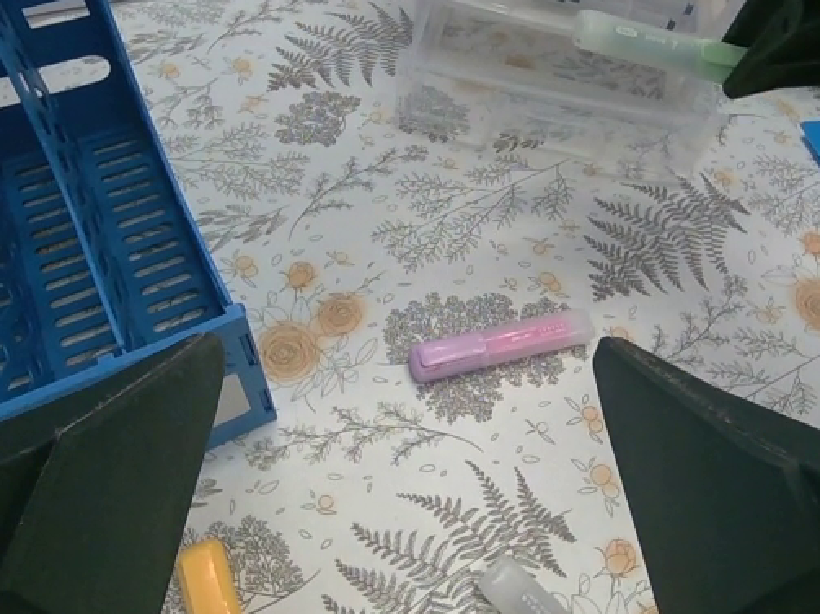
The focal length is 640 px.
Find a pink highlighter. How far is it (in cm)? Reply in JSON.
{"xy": [468, 352], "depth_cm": 38.1}
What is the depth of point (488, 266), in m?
0.436
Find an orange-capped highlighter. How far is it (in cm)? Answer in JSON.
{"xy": [207, 585], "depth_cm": 30.3}
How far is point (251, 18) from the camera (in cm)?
55.5
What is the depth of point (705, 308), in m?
0.431
